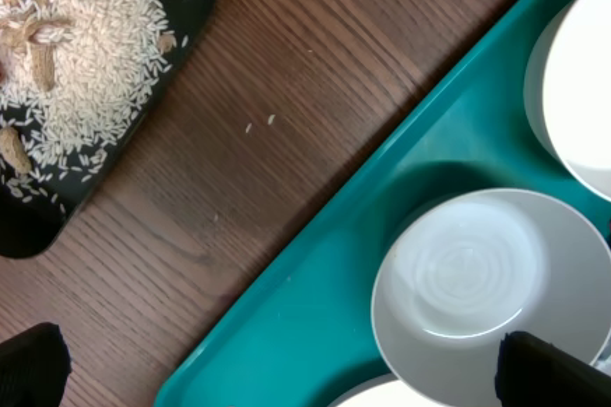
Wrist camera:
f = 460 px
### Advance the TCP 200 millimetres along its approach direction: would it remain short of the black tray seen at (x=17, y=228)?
no

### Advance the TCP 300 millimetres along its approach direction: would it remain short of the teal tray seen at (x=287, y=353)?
no

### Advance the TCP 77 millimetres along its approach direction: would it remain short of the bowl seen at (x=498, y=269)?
yes

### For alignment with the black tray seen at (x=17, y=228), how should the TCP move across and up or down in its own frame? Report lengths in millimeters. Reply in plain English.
The in-plane displacement from the gripper axis to the black tray seen at (x=17, y=228) amounts to 154 millimetres left and 64 millimetres down.

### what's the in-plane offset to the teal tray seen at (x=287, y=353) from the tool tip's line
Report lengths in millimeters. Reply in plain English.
The move is 2 millimetres right and 146 millimetres down.

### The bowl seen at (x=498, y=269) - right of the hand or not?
yes

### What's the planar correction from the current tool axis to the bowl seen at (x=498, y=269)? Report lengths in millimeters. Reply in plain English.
The in-plane displacement from the gripper axis to the bowl seen at (x=498, y=269) amounts to 125 millimetres right and 86 millimetres down.

